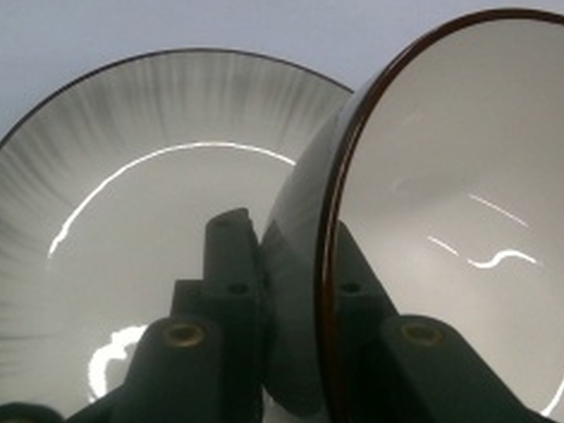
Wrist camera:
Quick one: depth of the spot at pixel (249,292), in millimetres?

78

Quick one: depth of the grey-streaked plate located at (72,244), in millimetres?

167

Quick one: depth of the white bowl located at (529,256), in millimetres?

150

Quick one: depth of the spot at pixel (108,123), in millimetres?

182

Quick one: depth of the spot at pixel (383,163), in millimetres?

130

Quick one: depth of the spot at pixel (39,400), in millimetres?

139

